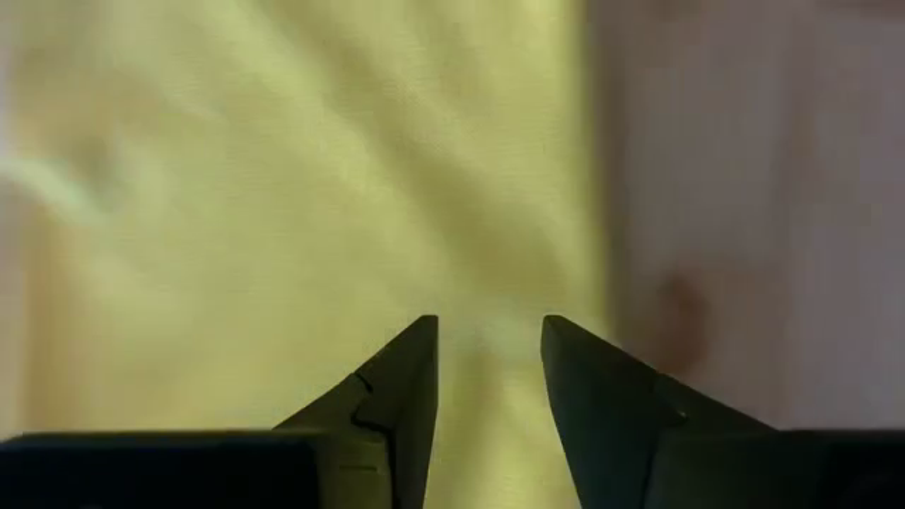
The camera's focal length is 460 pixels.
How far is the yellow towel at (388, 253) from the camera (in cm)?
14.8
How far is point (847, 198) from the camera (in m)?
0.130
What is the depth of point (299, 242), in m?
0.142
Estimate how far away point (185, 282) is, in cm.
14.5
